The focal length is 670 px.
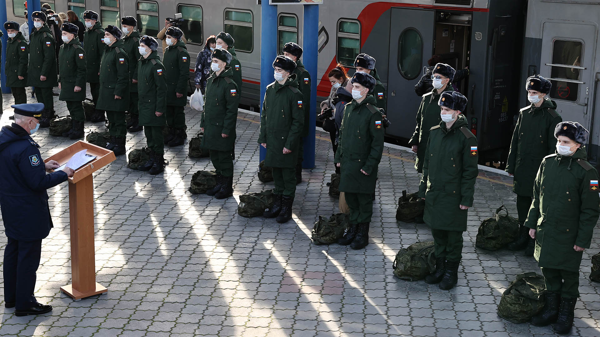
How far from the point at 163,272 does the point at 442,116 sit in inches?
131

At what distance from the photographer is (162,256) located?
754cm

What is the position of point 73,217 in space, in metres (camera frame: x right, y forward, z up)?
(-2.12, 6.31, -0.46)

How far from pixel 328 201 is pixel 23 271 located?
15.1 feet

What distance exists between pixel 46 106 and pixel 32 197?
813 centimetres

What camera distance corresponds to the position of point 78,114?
12.5 m

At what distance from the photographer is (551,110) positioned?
732 centimetres

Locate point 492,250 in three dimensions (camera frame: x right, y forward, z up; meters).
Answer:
(2.25, 7.82, -0.95)

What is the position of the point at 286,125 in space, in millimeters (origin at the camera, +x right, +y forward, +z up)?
(-176, 8523, 541)

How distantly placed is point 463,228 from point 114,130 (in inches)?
272

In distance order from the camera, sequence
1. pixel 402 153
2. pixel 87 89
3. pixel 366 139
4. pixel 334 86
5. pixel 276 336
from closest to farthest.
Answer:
pixel 276 336 → pixel 366 139 → pixel 334 86 → pixel 402 153 → pixel 87 89

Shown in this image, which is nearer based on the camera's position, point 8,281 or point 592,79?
point 8,281

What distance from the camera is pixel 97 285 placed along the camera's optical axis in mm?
6711

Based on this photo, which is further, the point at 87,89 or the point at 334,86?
the point at 87,89

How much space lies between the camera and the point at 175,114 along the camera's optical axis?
12148 mm

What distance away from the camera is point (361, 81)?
7.37 meters

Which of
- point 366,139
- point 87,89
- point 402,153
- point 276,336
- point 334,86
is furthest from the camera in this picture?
point 87,89

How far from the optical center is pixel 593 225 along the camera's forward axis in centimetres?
578

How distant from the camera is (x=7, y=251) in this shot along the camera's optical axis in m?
6.07

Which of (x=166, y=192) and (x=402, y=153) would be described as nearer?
(x=166, y=192)

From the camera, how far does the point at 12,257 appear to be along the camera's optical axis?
6.09m

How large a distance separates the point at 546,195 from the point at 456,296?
4.78 ft

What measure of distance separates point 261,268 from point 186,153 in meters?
4.96
